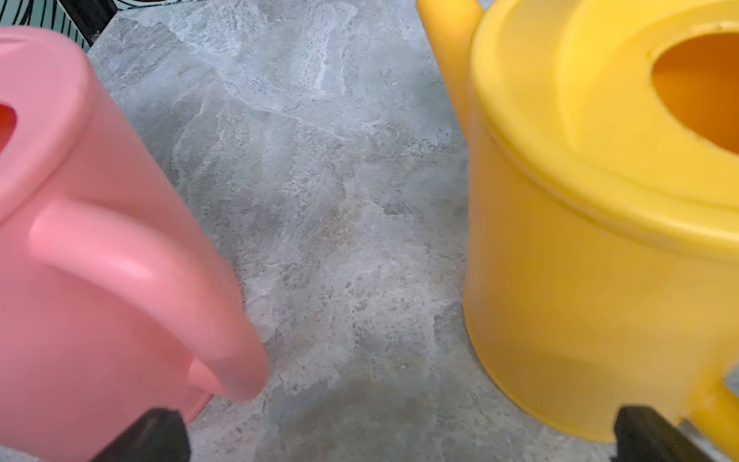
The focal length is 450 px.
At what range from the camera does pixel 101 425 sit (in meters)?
0.154

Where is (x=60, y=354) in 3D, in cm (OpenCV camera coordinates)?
(-8.0, 2.9, 12.6)

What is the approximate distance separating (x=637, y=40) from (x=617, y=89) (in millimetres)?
17

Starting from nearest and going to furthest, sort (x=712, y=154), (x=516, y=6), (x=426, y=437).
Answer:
(x=712, y=154)
(x=516, y=6)
(x=426, y=437)

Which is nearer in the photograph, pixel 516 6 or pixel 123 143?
pixel 516 6

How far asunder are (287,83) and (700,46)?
0.247m

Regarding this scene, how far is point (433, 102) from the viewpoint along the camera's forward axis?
0.865 ft

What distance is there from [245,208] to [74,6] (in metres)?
0.313

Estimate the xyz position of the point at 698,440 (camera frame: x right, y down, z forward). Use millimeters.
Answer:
(111, 65, 152)

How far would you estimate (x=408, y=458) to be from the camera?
16.6cm

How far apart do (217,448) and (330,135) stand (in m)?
0.155

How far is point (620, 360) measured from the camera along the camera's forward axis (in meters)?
0.107

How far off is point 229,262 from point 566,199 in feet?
0.581

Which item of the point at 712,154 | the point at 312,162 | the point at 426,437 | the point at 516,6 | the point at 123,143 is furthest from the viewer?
the point at 312,162

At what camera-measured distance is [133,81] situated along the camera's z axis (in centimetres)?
32.3

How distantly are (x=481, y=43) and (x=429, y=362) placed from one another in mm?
122

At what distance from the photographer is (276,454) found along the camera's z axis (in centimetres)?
17.5

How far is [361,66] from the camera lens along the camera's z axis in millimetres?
294

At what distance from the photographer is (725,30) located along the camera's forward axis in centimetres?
8.9

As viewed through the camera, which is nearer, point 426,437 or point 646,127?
point 646,127

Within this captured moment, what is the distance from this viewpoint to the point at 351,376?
184 mm

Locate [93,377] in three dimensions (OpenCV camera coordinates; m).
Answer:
(-0.077, 0.038, 0.137)
